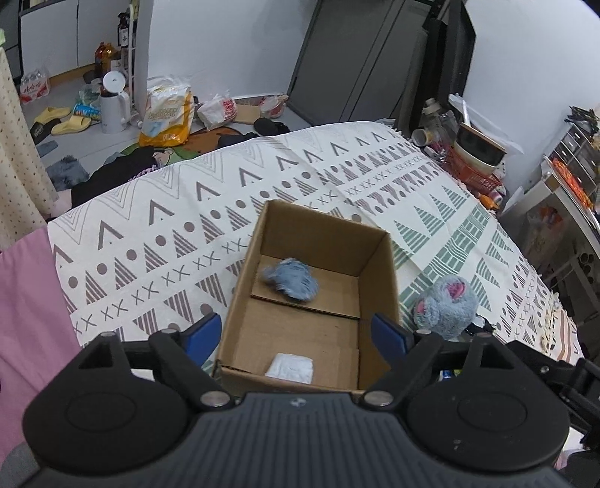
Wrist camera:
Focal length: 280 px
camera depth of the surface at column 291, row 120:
1.50 m
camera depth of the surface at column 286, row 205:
0.31 m
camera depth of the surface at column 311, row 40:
1.28 m
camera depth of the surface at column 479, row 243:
0.52 m
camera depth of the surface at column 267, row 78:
1.39 m
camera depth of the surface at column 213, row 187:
0.42 m
